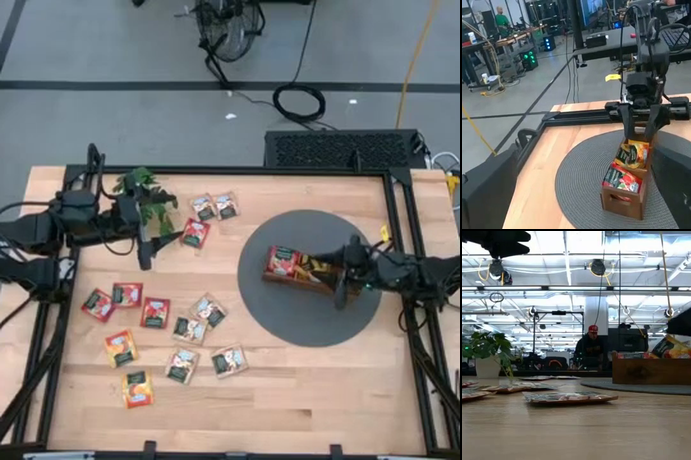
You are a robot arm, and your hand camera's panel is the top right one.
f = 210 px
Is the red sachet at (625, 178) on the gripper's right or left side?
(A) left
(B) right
B
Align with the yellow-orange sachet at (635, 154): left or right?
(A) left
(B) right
B
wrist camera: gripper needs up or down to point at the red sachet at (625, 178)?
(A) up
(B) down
B
